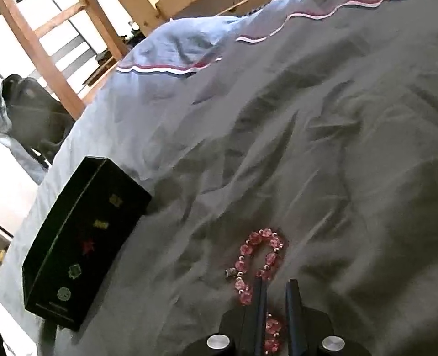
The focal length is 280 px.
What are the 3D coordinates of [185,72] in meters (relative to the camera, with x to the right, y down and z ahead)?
(-0.066, -0.189, 0.483)

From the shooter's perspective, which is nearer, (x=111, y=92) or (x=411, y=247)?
(x=411, y=247)

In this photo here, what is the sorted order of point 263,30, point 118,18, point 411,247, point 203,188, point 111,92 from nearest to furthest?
point 411,247 → point 203,188 → point 263,30 → point 111,92 → point 118,18

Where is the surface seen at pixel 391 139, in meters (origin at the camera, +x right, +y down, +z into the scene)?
(0.085, -0.022, 0.123)

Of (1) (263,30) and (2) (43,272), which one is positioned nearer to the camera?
(2) (43,272)

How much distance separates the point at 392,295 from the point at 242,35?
1.403ft

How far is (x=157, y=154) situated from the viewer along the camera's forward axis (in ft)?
1.042

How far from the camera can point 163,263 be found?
20.2cm

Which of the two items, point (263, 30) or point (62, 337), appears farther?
point (263, 30)

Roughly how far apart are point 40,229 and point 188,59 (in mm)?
373

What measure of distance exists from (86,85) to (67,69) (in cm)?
50.9

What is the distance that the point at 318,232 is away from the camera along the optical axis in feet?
0.428

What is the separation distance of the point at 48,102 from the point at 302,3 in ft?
4.504

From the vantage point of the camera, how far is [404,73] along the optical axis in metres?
0.143

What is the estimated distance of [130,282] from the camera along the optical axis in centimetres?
21.9

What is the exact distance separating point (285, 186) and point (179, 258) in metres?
0.087

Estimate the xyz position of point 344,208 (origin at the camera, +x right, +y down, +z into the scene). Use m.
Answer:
(0.060, 0.014, 0.127)

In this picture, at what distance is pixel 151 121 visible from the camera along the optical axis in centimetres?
41.4

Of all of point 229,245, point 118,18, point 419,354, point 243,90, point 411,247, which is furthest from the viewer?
point 118,18

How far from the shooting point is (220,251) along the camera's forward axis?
0.565ft

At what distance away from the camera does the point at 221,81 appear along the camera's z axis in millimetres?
347

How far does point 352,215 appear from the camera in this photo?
0.399 ft

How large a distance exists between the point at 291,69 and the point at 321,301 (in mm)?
205
